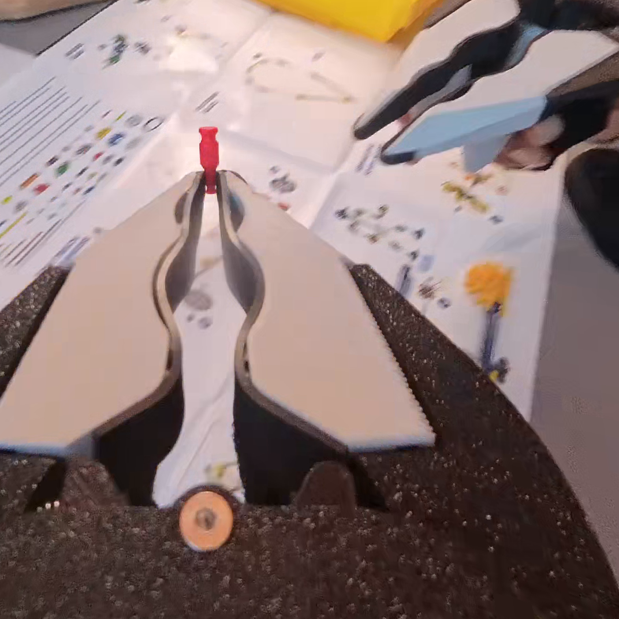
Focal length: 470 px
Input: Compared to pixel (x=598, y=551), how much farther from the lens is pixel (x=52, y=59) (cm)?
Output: About 28.3 cm.
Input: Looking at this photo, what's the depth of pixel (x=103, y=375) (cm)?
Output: Close to 7.2 cm.
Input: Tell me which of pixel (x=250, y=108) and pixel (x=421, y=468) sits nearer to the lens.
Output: I'd say pixel (x=421, y=468).
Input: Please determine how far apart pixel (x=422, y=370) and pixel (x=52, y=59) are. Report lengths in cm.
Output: Around 43.1 cm.
